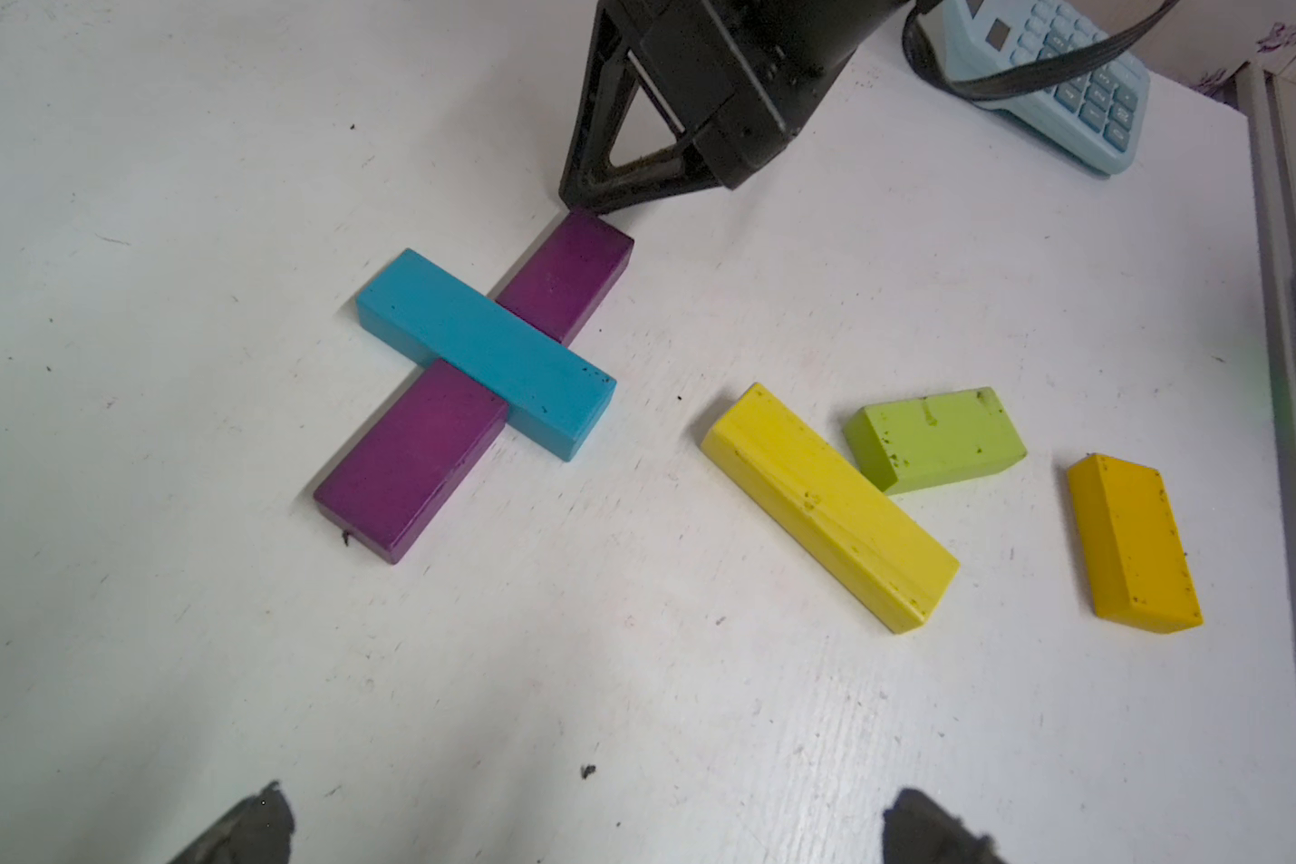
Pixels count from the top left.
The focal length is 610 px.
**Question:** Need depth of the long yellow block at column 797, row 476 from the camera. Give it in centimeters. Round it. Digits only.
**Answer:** 21

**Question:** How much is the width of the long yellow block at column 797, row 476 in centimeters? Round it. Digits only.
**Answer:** 3

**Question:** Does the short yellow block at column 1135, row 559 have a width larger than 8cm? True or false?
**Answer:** false

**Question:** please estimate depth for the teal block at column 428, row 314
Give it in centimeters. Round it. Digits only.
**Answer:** 21

